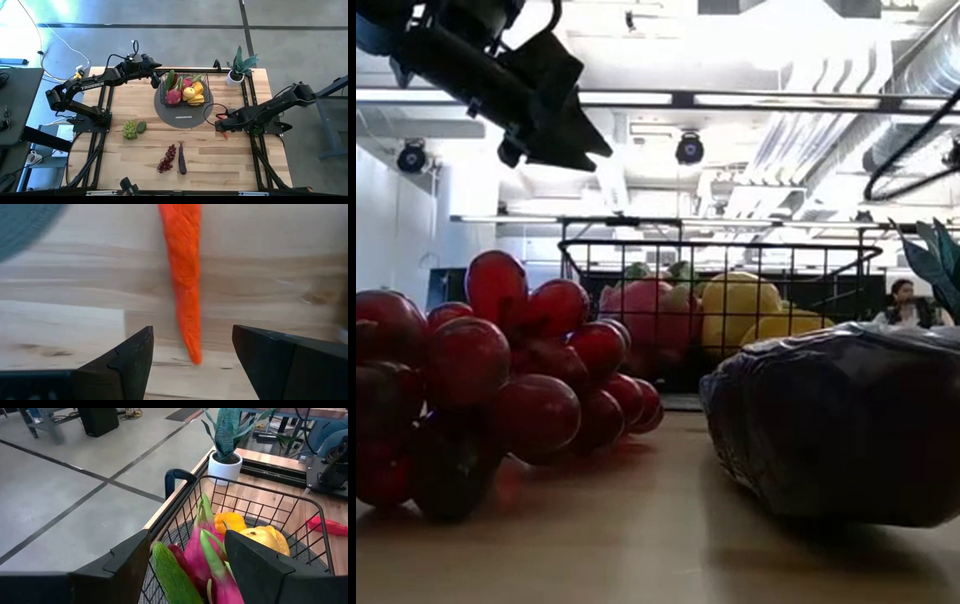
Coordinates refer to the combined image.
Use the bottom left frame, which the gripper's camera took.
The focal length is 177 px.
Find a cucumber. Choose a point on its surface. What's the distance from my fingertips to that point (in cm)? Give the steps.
Where the fingertips would meet: at (191, 538), depth ≈ 11.0 cm
Cucumber: at (171, 571), depth ≈ 22.7 cm
Ahead = object depth - fingertip depth = 22.7 - 11.0 = 11.7 cm
Right of the fingertips ≈ -1.5 cm
Down from the fingertips ≈ 6.3 cm
Distance = √(ahead² + right² + down²) = √(11.7² + (-1.5)² + 6.3²) = 13.4 cm
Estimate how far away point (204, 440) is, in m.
2.72
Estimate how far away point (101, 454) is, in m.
2.45
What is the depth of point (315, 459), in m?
0.59
